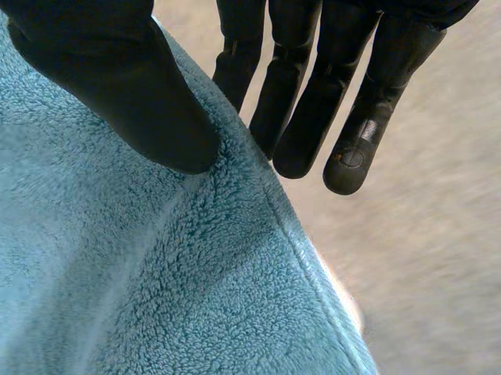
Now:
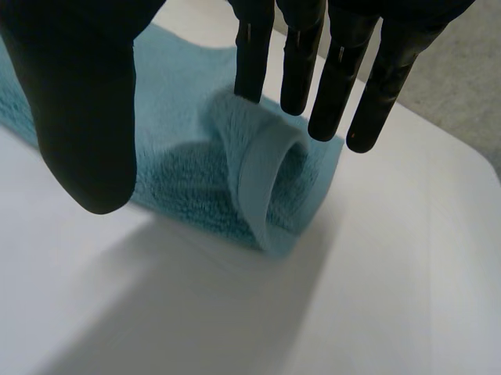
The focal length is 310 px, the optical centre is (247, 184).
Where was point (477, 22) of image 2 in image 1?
[376, 227]
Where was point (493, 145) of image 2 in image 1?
[368, 311]
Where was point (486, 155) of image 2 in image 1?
[362, 316]
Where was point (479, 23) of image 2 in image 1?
[377, 228]
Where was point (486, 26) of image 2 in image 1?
[381, 232]
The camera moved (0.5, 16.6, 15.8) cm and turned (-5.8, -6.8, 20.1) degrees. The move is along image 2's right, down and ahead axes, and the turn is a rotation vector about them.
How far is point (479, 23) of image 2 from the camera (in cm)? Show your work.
In image 1: (377, 228)
Lens distortion: small
Corrected for the turn = (377, 228) rotated by (5.8, 6.8, -20.1) degrees = (424, 142)
Disparity in y = 142 − 23 = 119 px
Pixels from centre = 142 − 184 = -42 px
Depth = (focal length × move down − pixels from centre × move ahead) ÷ disparity = (310 × 16.6 − (-42) × 15.8) ÷ 119 = (5146 − (-663.6)) ÷ 119 = 5809.6 ÷ 119 = 48.8 cm
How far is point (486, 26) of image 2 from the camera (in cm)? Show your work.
In image 1: (381, 232)
Lens distortion: small
Corrected for the turn = (381, 232) rotated by (5.8, 6.8, -20.1) degrees = (430, 145)
Disparity in y = 145 − 26 = 119 px
Pixels from centre = 145 − 184 = -39 px
Depth = (focal length × move down − pixels from centre × move ahead) ÷ disparity = (310 × 16.6 − (-39) × 15.8) ÷ 119 = (5146 − (-616.2)) ÷ 119 = 5762.2 ÷ 119 = 48.4 cm
